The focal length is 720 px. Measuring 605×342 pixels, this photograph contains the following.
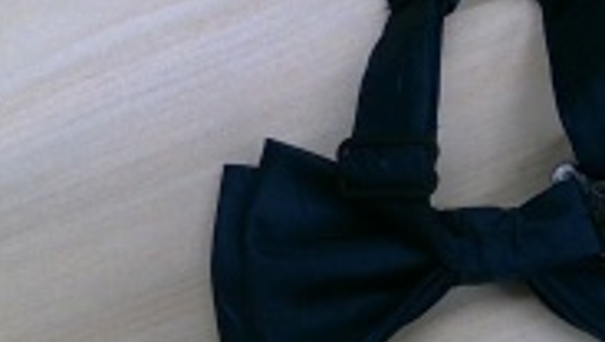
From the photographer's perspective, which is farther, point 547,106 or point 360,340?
point 547,106

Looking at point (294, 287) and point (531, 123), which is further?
point (531, 123)

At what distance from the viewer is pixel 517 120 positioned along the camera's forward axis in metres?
0.175

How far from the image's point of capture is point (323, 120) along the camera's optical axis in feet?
0.570

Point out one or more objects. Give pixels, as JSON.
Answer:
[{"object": "dark navy bow tie", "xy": [369, 254]}]

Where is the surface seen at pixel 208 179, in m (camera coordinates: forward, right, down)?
(0.170, -0.023, 0.002)

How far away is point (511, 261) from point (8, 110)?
0.403 ft

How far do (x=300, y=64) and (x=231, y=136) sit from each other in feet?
0.081

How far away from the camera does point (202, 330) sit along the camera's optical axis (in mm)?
163

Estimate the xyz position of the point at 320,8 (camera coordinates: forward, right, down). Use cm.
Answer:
(17.9, 0.4, -4.1)

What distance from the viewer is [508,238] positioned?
0.496ft

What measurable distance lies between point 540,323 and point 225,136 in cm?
8.5

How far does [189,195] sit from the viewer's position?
170 millimetres

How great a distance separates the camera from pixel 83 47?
0.579ft

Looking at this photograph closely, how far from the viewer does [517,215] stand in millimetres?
154

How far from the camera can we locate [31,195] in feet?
0.554

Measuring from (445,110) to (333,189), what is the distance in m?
0.038
